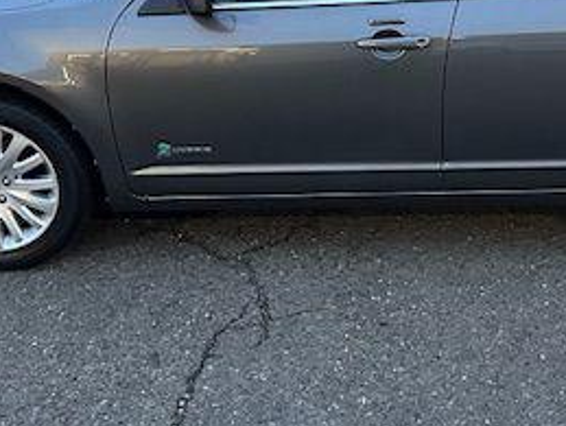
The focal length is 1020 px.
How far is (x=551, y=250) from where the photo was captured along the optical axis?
12.9 feet

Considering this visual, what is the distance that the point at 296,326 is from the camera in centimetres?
356

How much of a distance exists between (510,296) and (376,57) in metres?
0.98

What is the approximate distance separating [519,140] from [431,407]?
1.08 metres

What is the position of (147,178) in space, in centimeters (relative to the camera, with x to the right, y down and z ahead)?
(-49, -13, 386)

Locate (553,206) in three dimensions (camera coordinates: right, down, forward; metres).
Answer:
(1.03, -0.02, 3.81)

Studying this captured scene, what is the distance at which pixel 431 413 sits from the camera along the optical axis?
308cm

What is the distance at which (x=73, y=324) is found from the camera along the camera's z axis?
12.1ft

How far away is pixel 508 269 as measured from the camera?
381 cm

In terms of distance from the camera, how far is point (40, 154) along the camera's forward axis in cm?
387

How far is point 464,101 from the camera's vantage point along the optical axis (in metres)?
3.58

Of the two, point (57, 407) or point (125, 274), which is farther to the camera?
point (125, 274)

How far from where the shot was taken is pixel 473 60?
3.52m

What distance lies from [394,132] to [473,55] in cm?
40

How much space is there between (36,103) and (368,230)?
1371 millimetres

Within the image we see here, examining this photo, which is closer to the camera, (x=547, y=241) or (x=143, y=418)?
(x=143, y=418)

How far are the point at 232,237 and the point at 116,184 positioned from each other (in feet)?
1.83

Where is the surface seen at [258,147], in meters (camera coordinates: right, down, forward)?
(-0.09, -0.24, 3.76)

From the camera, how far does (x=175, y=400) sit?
3239 mm

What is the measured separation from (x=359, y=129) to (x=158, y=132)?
0.73m

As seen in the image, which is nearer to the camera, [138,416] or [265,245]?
[138,416]
